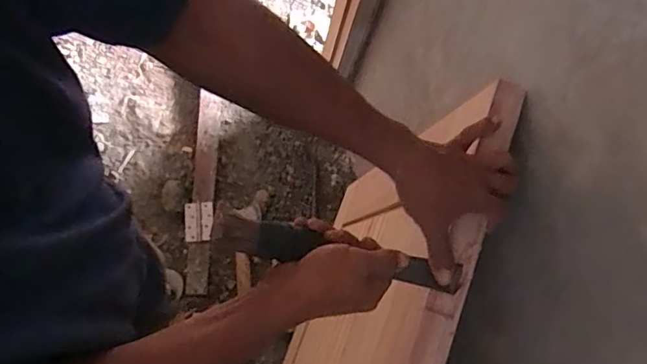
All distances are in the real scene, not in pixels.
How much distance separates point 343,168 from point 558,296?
95.8 cm

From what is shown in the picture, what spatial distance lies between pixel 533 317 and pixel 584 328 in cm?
8.2

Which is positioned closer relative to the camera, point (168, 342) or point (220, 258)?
point (168, 342)

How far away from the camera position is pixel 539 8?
0.52 meters

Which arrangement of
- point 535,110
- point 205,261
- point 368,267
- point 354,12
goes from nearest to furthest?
point 368,267
point 535,110
point 354,12
point 205,261

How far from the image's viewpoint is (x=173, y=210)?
54.52 inches

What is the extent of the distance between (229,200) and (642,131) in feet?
3.77

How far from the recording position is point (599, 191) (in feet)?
1.51

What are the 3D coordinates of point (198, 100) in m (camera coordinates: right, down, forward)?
(-0.360, -0.233, 1.465)

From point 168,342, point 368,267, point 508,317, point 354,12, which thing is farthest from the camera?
point 354,12

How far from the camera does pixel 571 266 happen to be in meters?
0.52

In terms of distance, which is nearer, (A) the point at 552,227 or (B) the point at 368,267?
(B) the point at 368,267

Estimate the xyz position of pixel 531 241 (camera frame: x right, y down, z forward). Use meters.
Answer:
(0.236, 0.067, 0.577)

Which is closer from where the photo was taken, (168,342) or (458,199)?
(168,342)

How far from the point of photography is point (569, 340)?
546 millimetres

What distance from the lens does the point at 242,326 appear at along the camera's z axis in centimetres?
41.9

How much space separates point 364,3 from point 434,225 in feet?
1.97

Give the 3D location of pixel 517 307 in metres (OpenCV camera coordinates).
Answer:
(0.236, 0.153, 0.620)

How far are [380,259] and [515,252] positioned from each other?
0.23m

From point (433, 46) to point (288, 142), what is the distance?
0.75 m

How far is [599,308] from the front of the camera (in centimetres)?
48.5

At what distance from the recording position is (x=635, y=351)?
1.475 feet

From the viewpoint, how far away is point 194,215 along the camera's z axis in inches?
53.98
